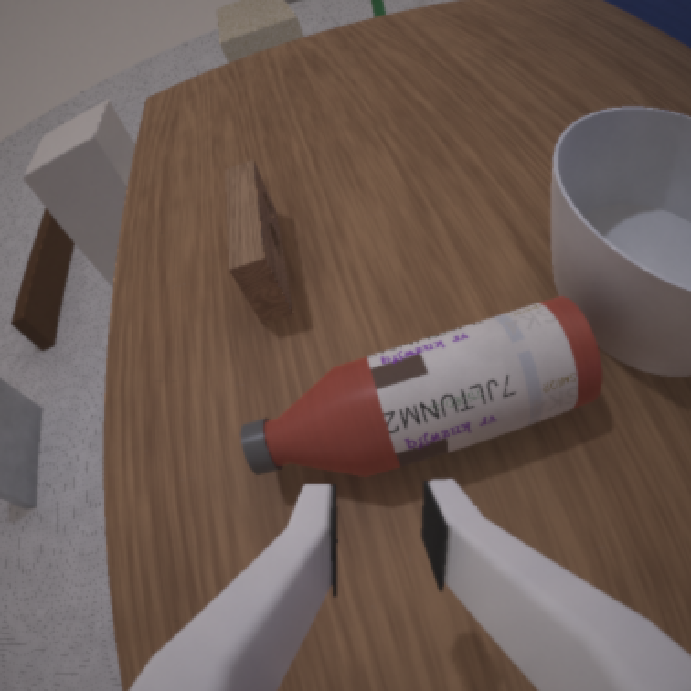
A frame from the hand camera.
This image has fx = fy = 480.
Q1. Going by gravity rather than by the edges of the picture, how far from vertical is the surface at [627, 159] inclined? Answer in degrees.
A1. approx. 6°

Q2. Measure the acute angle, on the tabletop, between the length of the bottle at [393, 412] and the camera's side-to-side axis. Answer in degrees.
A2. approx. 12°

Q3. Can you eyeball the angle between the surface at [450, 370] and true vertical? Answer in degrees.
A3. approx. 83°

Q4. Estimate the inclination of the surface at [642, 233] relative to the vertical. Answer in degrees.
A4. approx. 90°

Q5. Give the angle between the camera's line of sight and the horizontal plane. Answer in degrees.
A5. approx. 55°

